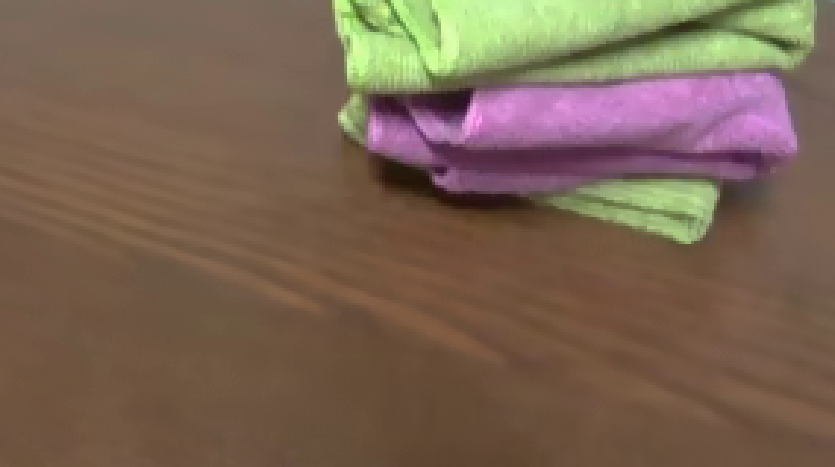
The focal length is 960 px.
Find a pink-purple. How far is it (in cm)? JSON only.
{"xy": [604, 124], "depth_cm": 32.5}
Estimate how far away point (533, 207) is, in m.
0.384
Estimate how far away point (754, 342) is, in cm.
33.1
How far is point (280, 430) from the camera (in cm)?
29.3
